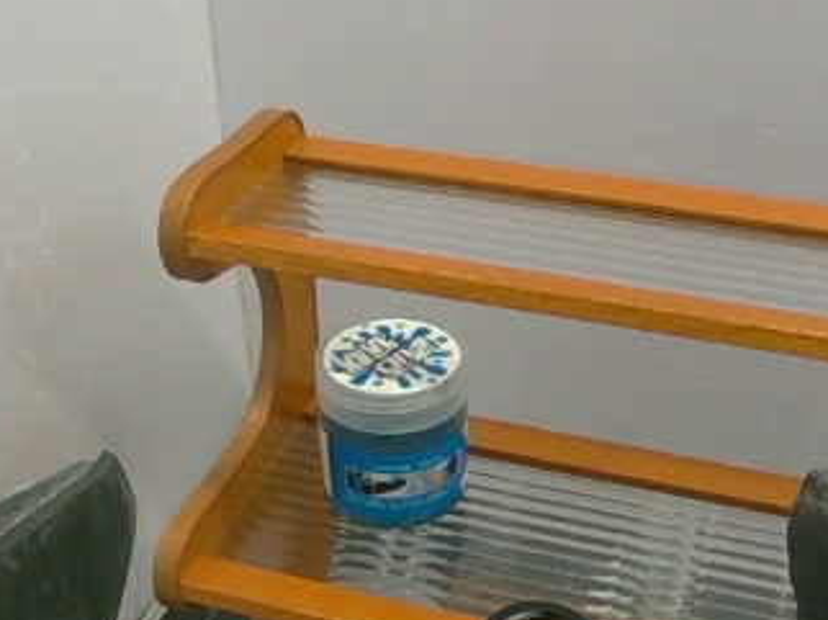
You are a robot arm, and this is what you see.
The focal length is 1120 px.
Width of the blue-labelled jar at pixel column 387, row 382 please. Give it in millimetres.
59 millimetres
